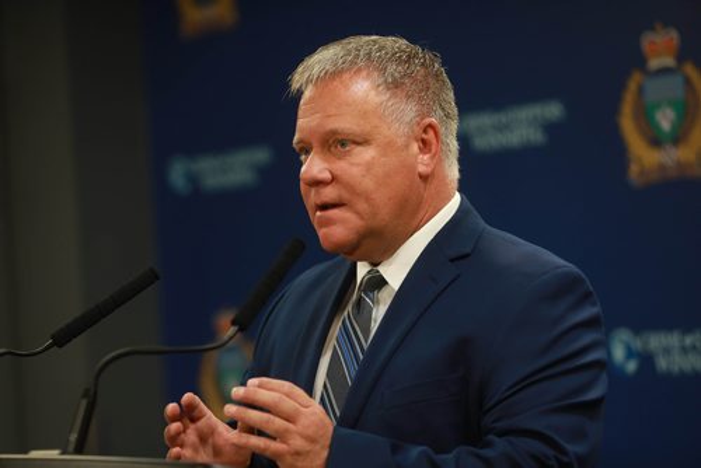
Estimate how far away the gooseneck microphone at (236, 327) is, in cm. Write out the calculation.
Opposite edges: (75, 419), (305, 245)
Real span across the view: about 30.3 cm
Span in the image = sqrt((305 - 75)^2 + (419 - 245)^2) = 288 px
Focal length: about 4070 px
Distance from the camera = focal length * real span / span in the image = 4070 * 30.3 / 288 = 428.2 cm
